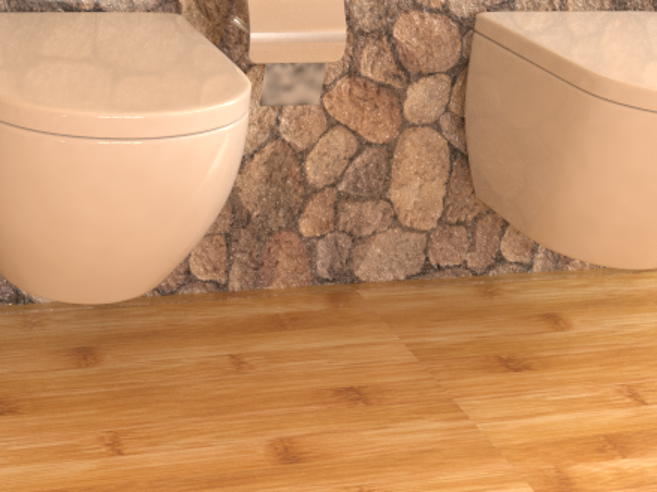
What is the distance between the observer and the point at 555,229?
2142mm

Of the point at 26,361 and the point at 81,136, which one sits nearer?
the point at 81,136

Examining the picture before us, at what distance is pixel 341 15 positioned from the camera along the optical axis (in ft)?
6.62

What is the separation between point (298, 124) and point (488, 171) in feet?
1.10

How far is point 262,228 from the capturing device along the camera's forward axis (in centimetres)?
228

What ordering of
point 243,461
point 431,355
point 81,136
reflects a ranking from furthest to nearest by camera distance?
point 431,355
point 243,461
point 81,136

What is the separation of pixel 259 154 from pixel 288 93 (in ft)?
0.66

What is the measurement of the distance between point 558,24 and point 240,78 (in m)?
0.69

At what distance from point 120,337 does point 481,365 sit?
0.58 meters

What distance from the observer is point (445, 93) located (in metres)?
2.30

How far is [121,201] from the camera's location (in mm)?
1626

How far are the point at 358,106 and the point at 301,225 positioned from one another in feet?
0.75

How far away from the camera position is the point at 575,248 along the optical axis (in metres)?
2.15

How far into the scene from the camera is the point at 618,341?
7.61 feet

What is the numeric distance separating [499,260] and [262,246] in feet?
1.53

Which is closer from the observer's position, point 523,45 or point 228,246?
point 523,45

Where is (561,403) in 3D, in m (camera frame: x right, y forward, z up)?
(0.36, 2.10, -0.24)

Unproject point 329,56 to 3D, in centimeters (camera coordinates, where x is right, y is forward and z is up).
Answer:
(0, 202, 29)

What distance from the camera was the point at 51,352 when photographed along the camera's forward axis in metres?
2.06

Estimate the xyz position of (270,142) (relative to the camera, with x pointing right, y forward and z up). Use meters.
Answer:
(-0.10, 2.22, 0.17)

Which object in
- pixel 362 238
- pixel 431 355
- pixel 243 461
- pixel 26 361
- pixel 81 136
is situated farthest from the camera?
pixel 362 238

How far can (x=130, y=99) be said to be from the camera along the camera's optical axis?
162 cm

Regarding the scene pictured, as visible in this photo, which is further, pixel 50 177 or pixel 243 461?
pixel 243 461
